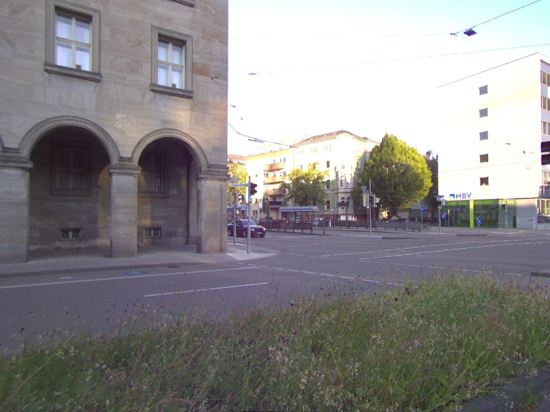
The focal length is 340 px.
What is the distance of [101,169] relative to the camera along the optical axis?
15572mm

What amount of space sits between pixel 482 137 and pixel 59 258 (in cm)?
5727

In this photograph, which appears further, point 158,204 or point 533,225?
point 533,225

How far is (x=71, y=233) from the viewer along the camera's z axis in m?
15.1

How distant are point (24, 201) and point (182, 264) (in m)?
5.83

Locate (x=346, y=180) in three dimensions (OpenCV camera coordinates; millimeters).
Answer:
(13542, -4653, 65394)

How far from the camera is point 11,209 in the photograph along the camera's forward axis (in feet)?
36.1

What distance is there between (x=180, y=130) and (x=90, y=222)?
19.8 ft

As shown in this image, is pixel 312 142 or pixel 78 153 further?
pixel 312 142

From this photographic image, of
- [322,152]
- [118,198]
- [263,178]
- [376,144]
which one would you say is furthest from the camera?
[263,178]

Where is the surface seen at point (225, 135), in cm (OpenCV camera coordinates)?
(-226, -306, 1529)

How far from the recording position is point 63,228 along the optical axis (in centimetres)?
1490

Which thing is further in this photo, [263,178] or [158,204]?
[263,178]

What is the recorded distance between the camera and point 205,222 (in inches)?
579

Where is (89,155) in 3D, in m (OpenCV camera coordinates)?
(-8.57, -2.23, 15.31)

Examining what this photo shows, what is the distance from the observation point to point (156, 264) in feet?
38.5

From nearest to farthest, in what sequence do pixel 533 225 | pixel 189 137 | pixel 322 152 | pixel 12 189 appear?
pixel 12 189, pixel 189 137, pixel 533 225, pixel 322 152

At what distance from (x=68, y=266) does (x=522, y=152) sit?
183ft

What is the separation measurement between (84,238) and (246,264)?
856 centimetres

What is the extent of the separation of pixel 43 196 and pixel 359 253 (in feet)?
46.0

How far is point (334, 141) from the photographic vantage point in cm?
6496

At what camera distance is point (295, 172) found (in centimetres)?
6392

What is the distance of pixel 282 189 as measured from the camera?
73.2 metres
